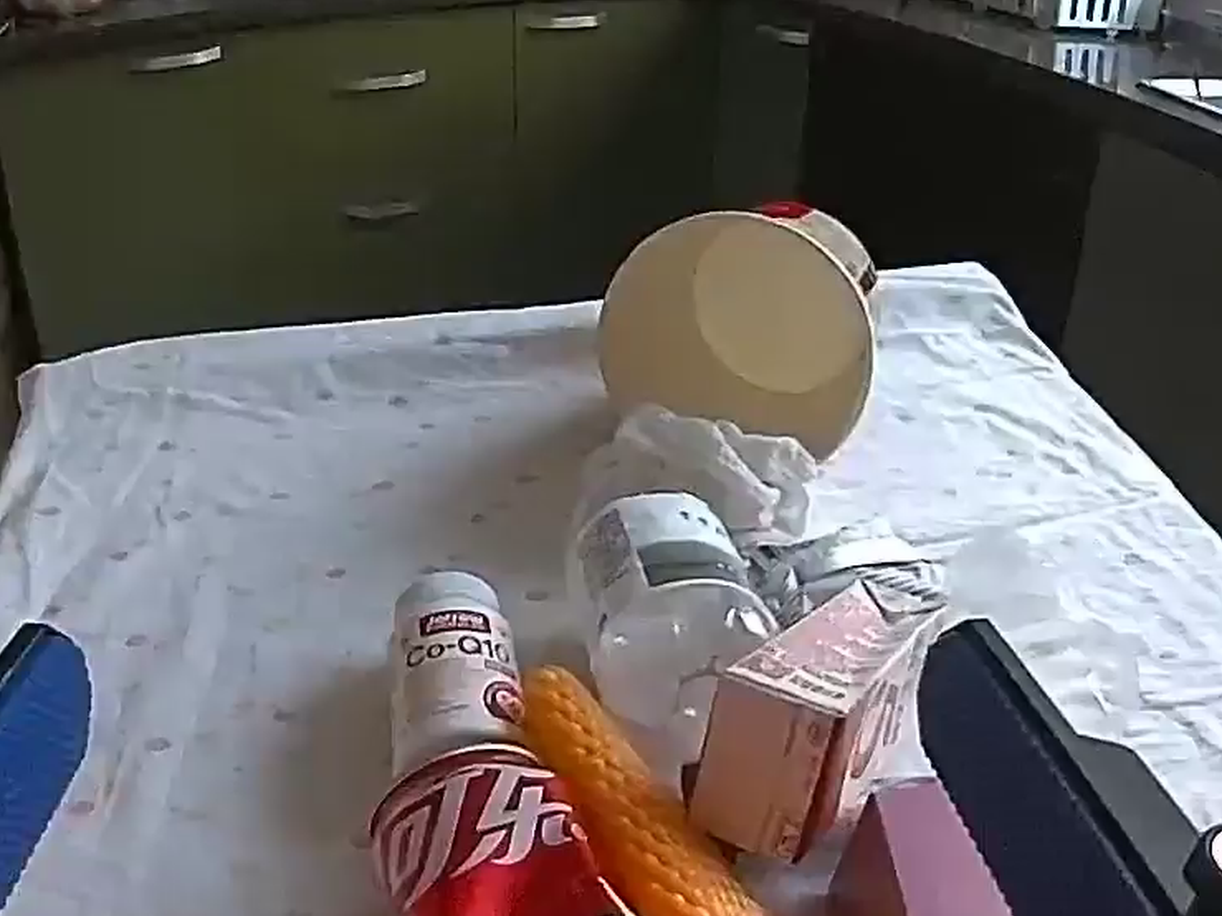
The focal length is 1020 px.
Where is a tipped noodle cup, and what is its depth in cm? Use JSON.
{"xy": [739, 321], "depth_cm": 44.5}
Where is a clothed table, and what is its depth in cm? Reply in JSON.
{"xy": [202, 528], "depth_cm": 45.5}
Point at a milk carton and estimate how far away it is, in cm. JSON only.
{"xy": [806, 734], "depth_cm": 24.6}
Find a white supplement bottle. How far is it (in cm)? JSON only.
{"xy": [458, 644], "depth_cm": 32.6}
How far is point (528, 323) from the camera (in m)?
0.58
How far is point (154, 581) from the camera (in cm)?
42.2
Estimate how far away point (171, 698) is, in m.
0.36
